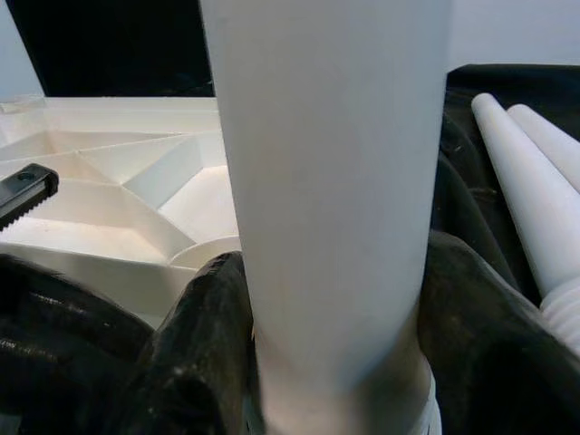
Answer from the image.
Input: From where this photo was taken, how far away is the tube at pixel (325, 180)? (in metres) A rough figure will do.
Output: I'd say 0.05 metres.
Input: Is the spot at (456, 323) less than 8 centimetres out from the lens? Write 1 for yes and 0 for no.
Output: 1
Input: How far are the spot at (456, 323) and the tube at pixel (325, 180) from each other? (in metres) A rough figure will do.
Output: That's roughly 0.03 metres.
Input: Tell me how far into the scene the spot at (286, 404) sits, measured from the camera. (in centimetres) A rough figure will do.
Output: Close to 7 centimetres.
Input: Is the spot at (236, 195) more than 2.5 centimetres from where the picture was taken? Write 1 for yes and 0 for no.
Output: 1
